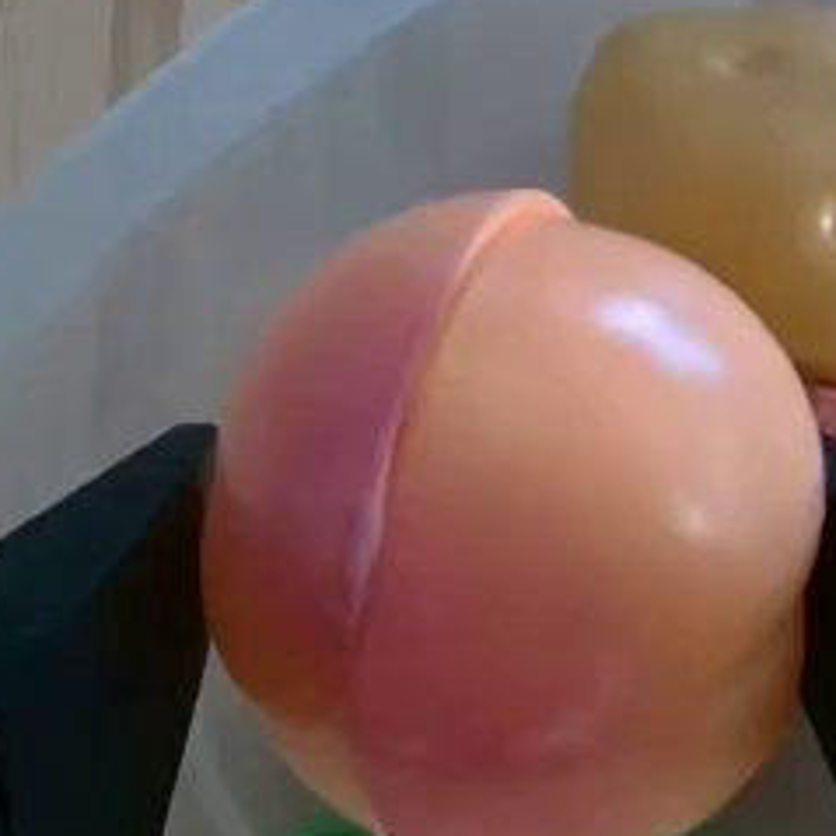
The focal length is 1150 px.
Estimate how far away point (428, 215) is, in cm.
9.1
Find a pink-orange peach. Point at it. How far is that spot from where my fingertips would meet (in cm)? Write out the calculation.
Where the fingertips would meet: pixel (503, 475), depth ≈ 10.9 cm
Pink-orange peach: pixel (515, 533), depth ≈ 7.7 cm
Forward = object depth − fingertip depth = 7.7 − 10.9 = -3.2 cm
Right of the fingertips ≈ -0.2 cm
Down from the fingertips ≈ -0.1 cm
Total distance = √(forward² + right² + down²) = √((-3.2)² + (-0.2)² + (-0.1)²) = 3.2 cm
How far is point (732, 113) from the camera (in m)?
0.120
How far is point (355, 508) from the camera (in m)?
0.078
